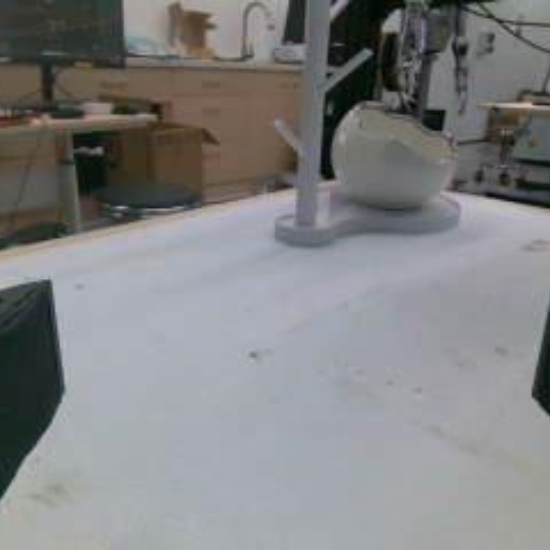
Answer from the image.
Depth estimate for the white stand located at [312, 228], please.
=> 0.478 metres
Measure the width of the white bowl located at [395, 156] from the image.
=> 0.125 metres
how far away is the white stand located at [312, 228] from the white bowl located at [395, 156]
=> 0.115 metres
